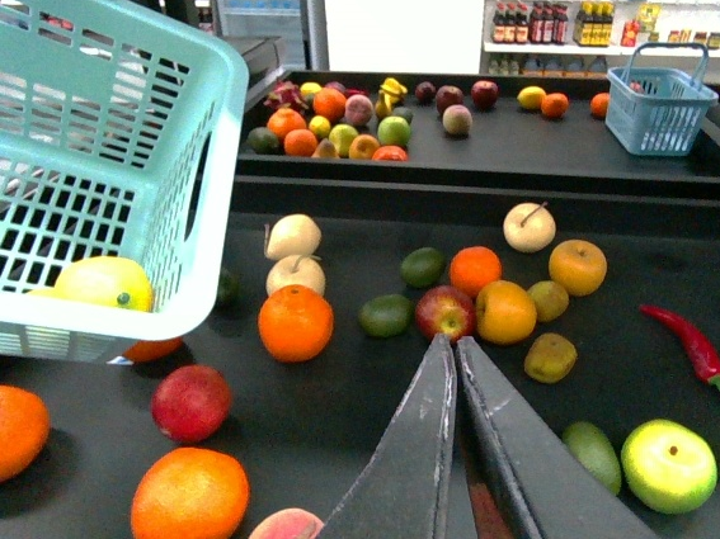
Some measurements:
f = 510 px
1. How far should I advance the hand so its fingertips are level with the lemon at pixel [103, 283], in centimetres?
23.4 centimetres
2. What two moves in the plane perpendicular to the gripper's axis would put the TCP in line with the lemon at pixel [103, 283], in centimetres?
23.7 centimetres left, 14.8 centimetres down
